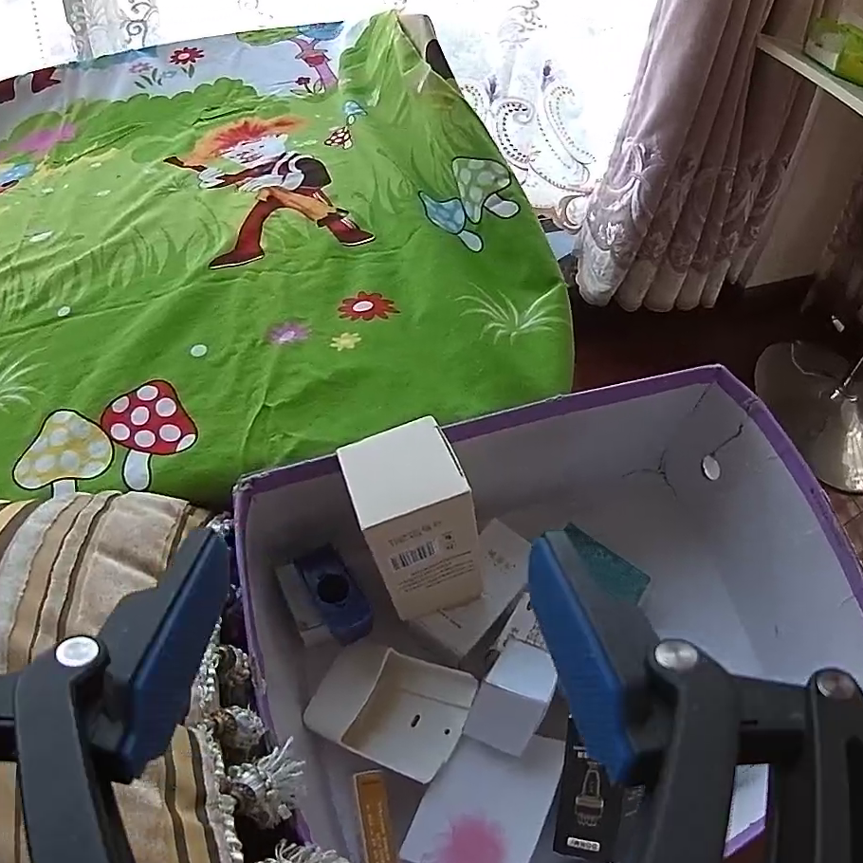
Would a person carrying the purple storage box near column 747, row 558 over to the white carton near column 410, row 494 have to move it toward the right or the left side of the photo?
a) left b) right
a)
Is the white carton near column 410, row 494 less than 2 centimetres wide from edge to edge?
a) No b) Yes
a)
